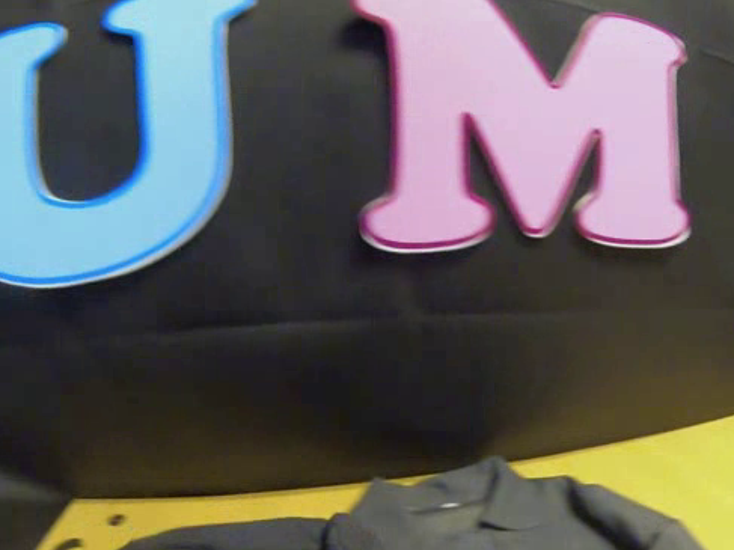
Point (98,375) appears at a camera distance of 44 cm.
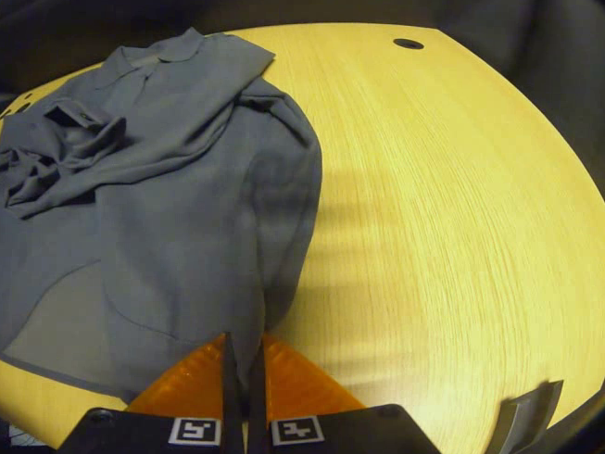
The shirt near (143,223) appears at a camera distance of 21 cm.
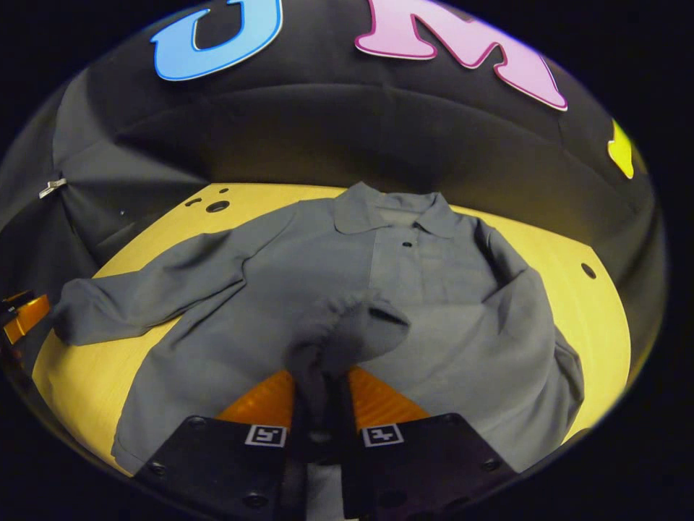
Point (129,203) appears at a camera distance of 41 cm.
